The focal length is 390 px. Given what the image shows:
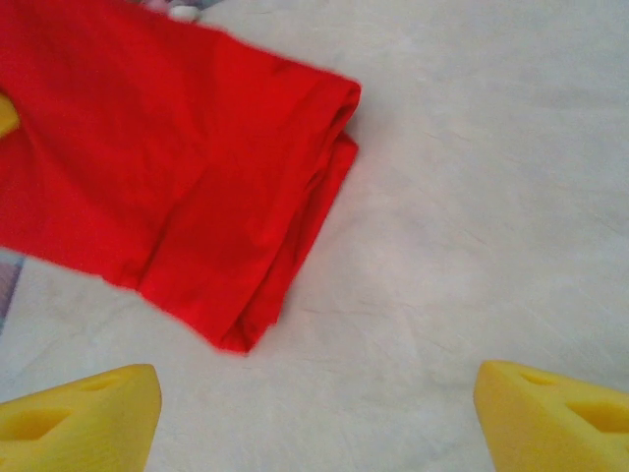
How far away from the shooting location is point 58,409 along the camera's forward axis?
70mm

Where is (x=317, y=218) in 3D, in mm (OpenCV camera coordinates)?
(6, -13, 270)

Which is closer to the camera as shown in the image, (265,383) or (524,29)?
(524,29)

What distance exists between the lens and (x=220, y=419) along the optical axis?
28.4 centimetres

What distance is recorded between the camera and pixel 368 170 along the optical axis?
0.264 meters

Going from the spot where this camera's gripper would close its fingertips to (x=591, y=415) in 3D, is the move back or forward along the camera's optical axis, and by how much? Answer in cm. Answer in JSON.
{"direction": "back", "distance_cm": 2.3}

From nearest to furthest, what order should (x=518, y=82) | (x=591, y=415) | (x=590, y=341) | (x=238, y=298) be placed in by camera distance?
(x=591, y=415) → (x=590, y=341) → (x=518, y=82) → (x=238, y=298)

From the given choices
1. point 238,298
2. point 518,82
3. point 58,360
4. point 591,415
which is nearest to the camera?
point 591,415

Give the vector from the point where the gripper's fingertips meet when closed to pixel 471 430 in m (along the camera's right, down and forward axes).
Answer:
(0.078, 0.060, 0.096)

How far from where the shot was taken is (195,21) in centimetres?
46.6

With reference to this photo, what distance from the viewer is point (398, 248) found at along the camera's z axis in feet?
0.775

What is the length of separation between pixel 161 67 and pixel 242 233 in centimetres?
12.3

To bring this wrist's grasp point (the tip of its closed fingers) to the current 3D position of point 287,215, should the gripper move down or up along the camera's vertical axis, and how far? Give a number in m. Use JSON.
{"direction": "up", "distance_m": 0.049}

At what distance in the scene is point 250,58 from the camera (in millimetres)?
259

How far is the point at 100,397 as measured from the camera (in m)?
0.073

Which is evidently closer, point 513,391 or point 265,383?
point 513,391

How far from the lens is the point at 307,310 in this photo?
26.4cm

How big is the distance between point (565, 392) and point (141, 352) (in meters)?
0.363

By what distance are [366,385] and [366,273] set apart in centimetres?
6.7

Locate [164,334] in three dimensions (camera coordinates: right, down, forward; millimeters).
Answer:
(-131, 88, 346)

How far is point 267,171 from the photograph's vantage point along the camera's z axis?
0.266 m

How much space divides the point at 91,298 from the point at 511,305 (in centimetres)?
43.2

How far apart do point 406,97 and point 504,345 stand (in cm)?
16.7

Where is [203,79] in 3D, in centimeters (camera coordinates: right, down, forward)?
(-7.2, -10.7, 26.0)

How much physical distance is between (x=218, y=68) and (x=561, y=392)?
10.26 inches

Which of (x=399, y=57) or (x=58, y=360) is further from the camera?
(x=58, y=360)

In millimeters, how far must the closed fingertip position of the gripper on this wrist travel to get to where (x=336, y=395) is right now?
156
